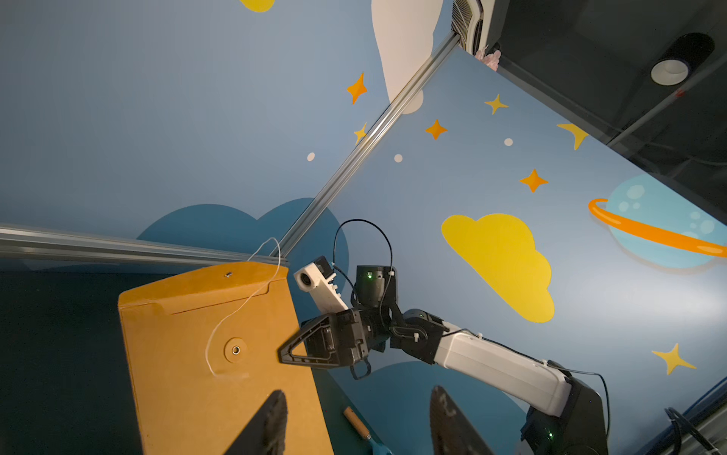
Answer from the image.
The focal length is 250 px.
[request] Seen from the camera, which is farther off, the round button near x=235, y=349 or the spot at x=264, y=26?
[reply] the spot at x=264, y=26
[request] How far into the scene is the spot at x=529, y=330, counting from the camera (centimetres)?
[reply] 64.8 cm
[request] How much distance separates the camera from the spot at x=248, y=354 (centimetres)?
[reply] 28.0 cm
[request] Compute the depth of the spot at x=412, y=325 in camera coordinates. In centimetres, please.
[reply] 39.4 cm
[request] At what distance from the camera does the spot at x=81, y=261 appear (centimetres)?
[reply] 39.4 cm
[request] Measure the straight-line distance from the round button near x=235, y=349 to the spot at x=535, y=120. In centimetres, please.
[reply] 84.8 cm
